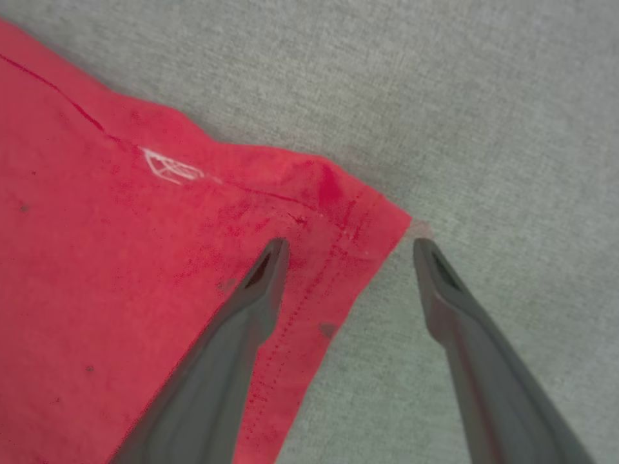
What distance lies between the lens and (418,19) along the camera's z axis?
4.27 inches

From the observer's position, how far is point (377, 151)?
0.112 m

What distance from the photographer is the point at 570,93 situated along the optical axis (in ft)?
0.365

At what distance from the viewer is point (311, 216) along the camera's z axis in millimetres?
112

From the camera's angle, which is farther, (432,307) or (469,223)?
(469,223)

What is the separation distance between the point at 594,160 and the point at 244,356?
0.149 metres

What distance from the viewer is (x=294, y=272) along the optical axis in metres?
0.115

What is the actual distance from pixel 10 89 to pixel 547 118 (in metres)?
0.191

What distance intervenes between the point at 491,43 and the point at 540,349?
4.98 inches

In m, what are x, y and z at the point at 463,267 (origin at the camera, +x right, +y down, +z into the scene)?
(0.060, 0.014, 0.117)

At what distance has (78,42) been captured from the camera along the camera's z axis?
0.109 metres

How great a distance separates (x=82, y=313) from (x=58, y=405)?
0.038 meters

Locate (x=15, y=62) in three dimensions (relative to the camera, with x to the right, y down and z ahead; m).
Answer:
(-0.094, -0.054, 0.105)

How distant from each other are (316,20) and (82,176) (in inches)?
3.77

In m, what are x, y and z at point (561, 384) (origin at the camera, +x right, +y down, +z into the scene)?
(0.111, 0.068, 0.125)

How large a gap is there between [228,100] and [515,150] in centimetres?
10.8

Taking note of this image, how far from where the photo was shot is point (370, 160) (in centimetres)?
11.2

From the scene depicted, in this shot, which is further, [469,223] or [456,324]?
[469,223]

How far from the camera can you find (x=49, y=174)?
11.2 cm

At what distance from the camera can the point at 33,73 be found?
0.106 m

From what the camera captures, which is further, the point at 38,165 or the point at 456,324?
the point at 38,165
